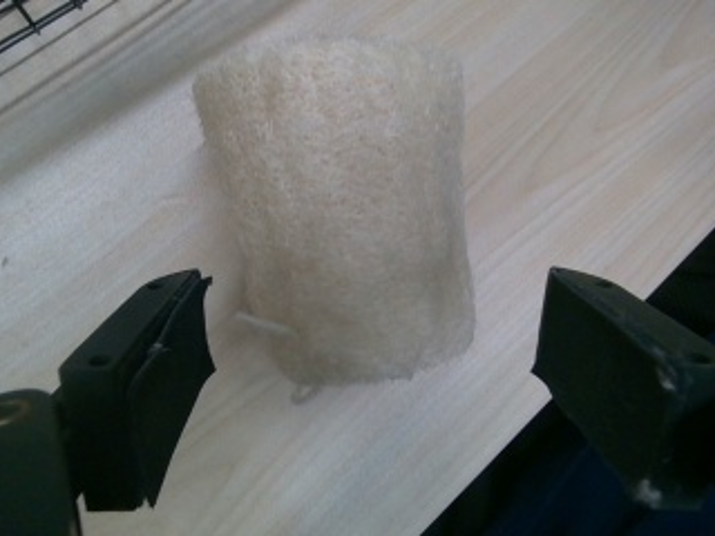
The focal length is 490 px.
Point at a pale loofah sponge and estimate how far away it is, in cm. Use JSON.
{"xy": [331, 115], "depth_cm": 9.5}
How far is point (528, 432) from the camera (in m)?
0.262
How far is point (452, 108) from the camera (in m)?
0.110
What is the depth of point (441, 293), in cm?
10.9
